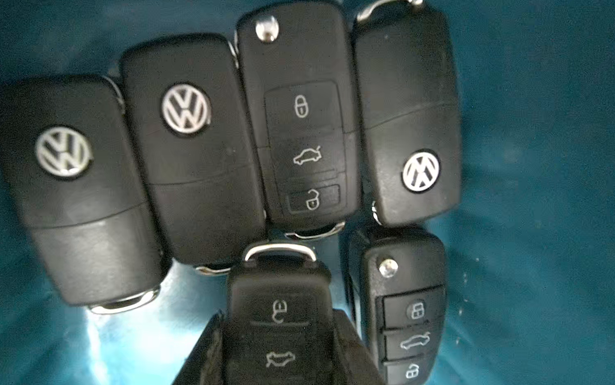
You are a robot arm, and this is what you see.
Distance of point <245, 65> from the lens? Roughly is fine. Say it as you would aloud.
Seventy millimetres.
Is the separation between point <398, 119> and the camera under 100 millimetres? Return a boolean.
True
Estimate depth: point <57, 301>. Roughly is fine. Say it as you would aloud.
Eighty-three millimetres.
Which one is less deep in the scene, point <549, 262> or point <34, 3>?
Point <34, 3>.
